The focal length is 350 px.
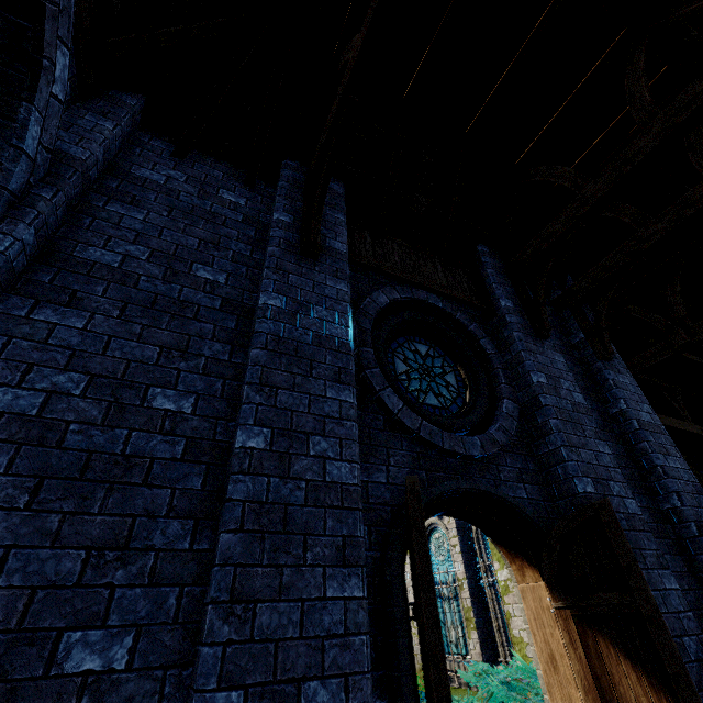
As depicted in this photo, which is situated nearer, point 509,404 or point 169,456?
point 169,456

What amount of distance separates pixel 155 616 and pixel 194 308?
2.45m

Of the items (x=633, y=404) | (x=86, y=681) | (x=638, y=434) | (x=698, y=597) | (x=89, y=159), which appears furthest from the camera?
(x=633, y=404)

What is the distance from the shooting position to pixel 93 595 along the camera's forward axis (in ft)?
6.66

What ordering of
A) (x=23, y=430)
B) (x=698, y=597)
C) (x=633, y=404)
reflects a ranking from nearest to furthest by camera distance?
1. (x=23, y=430)
2. (x=698, y=597)
3. (x=633, y=404)

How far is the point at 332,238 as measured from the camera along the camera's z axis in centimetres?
467

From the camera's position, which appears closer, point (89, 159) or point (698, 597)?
point (89, 159)

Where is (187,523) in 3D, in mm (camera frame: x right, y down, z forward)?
(-1132, 1185, 2424)

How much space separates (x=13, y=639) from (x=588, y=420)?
5942mm

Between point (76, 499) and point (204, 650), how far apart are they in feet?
4.01

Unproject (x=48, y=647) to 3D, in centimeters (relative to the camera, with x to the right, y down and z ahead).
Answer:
(-159, 156, 185)

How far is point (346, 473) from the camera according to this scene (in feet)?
9.31

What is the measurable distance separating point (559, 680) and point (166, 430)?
13.8ft

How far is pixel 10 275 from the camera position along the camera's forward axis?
9.11ft

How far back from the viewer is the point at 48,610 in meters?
1.92

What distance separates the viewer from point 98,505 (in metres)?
2.27

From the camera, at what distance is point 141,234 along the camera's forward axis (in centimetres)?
368

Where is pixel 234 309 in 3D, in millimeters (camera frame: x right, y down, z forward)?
(-1217, -440, 3658)

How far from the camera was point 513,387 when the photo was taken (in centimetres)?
504

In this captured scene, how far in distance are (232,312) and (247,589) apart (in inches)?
96.3

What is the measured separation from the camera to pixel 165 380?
2.92 meters

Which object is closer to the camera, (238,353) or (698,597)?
(238,353)

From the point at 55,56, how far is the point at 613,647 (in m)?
6.96
